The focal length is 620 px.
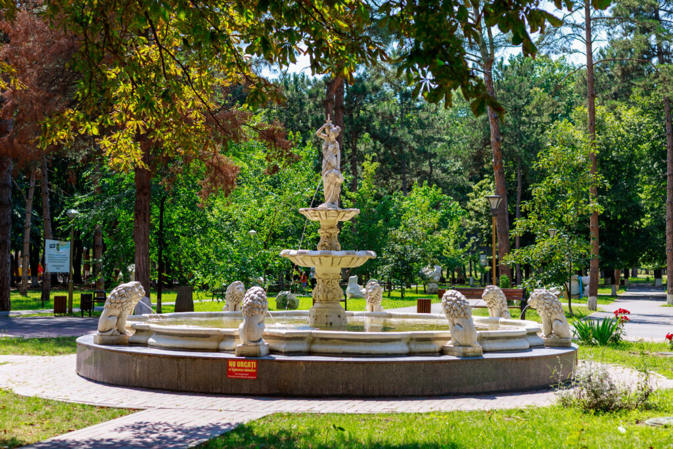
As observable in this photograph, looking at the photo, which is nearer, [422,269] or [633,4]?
[633,4]

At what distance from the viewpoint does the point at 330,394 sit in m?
7.88

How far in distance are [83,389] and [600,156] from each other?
38300 mm

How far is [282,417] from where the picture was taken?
6645 mm

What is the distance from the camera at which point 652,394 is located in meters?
7.61

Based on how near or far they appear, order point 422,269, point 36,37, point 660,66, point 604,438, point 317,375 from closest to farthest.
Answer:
point 604,438
point 317,375
point 36,37
point 660,66
point 422,269

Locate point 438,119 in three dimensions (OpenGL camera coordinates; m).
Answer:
(7.69, 7.86, -46.94)

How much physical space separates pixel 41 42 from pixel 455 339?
52.6 ft

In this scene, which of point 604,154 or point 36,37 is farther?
point 604,154

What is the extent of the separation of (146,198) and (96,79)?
45.4ft

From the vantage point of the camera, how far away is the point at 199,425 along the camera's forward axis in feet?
20.9

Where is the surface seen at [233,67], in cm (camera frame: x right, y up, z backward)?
(-158, 241, -956)

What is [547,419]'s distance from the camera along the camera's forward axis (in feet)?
21.2

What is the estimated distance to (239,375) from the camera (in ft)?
26.1

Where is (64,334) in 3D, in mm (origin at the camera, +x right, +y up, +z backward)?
(-6677, -2713, -15336)

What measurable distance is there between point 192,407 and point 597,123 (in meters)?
39.3

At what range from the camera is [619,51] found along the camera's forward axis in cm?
2977

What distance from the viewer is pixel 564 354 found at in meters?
9.07

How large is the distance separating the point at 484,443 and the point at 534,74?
53594mm

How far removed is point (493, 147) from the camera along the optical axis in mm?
24438

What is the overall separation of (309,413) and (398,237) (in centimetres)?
2697

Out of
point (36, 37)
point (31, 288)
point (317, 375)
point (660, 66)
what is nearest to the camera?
point (317, 375)

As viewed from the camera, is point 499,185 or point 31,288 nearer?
point 499,185
